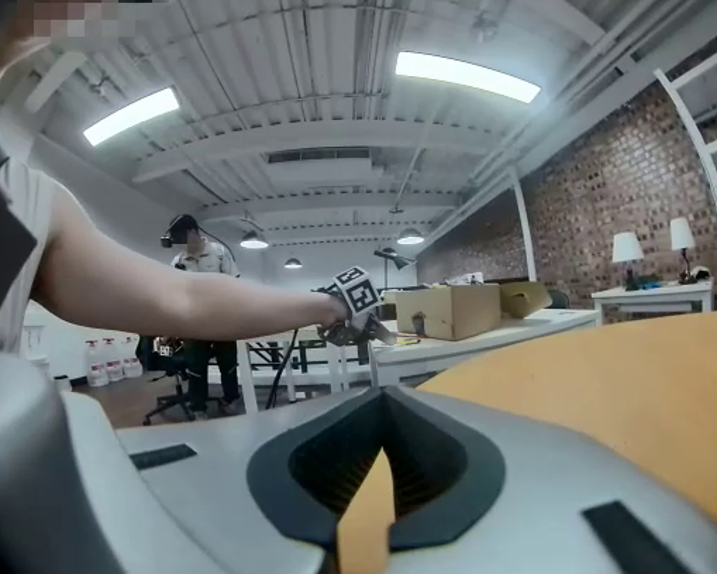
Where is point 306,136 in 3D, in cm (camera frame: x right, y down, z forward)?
(-62.6, -166.9, 206.5)

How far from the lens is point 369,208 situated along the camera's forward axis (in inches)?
153.23

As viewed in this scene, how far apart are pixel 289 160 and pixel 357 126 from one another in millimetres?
1096

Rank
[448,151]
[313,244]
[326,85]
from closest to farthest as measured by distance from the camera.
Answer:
[326,85] < [448,151] < [313,244]

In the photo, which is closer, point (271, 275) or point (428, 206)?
point (428, 206)

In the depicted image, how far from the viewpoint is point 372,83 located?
1.564 m

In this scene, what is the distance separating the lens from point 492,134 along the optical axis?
2.060m

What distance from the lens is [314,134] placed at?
206.2 cm

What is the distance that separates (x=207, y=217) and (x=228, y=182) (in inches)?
47.37

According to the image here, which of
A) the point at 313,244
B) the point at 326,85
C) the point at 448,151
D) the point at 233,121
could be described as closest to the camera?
the point at 326,85

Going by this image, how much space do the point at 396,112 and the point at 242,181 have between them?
8.895ft

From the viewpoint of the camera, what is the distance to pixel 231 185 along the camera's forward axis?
3.283 meters

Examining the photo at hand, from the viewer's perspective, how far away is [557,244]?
5.865 feet

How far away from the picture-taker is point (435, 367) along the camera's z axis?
1.514 feet

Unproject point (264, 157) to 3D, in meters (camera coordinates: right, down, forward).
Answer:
(-1.388, -1.813, 2.655)

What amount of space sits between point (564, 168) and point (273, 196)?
456.9 centimetres

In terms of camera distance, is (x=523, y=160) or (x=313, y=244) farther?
(x=313, y=244)

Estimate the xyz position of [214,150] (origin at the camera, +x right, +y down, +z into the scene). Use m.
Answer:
(-1.793, -1.611, 2.088)

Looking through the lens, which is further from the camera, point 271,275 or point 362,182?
point 271,275

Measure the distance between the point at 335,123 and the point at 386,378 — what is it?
2626 mm

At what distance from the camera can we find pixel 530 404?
18.7 centimetres

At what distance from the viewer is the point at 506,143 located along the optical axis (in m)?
1.868

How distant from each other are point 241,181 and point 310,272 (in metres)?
2.467
